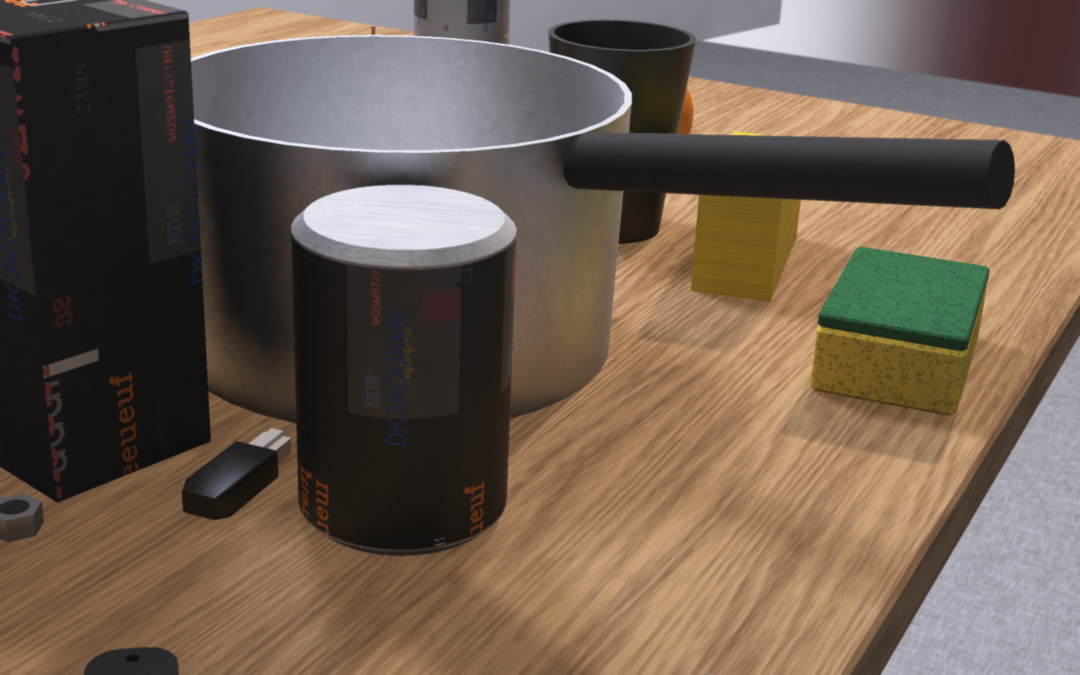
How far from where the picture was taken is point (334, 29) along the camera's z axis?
1274 millimetres

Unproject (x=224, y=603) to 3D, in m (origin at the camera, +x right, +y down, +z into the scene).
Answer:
(-0.100, 0.085, 0.474)

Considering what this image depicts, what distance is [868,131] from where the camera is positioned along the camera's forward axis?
1037 mm

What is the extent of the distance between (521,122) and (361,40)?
0.087 metres

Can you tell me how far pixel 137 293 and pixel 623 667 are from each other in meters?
0.217

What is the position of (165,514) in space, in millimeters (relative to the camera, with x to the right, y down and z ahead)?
(-131, 62, 523)

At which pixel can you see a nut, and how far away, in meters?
(19,517), 0.500 meters

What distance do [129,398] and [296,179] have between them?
0.100m

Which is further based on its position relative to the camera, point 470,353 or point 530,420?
point 530,420

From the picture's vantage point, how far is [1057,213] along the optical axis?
0.883 metres

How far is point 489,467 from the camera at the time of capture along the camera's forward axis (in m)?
0.505

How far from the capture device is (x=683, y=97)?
78.4 cm

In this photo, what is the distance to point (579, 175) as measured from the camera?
0.569 metres

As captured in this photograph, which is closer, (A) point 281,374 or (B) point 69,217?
(B) point 69,217

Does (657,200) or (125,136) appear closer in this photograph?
(125,136)

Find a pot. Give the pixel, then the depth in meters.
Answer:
(516,178), 0.558 meters

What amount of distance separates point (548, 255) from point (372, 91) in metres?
0.189

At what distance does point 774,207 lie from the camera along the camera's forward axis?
0.713 m

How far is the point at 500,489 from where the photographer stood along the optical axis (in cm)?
51.7
